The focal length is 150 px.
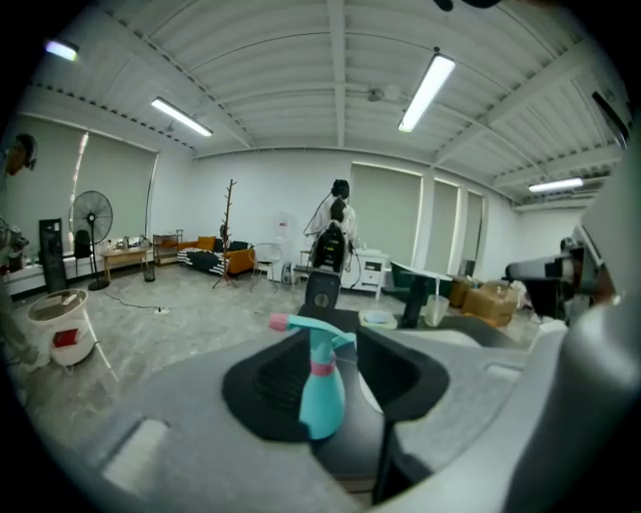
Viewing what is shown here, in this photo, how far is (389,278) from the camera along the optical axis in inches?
108.97

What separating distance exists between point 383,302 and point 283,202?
100.93 inches

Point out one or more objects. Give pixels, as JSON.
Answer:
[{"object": "spray bottle", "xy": [323, 386]}]

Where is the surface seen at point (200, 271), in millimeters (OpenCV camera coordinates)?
(-2482, 369, 2448)

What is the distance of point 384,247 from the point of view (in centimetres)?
300.2

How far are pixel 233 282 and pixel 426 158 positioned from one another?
14.208 feet

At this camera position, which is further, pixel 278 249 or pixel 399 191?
pixel 399 191

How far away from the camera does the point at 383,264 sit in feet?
7.981

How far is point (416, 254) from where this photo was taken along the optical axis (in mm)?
2942

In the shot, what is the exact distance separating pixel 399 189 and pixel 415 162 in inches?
29.39

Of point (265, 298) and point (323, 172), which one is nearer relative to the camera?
point (265, 298)

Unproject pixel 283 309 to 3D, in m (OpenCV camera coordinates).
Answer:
(-0.547, 0.713, 1.788)

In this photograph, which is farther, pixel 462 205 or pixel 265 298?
pixel 462 205

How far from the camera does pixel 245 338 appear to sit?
1.163m

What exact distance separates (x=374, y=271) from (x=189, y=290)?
2.861m

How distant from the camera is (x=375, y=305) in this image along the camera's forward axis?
7.391 ft

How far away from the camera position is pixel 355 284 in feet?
8.146

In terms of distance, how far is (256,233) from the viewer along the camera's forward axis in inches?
113.23
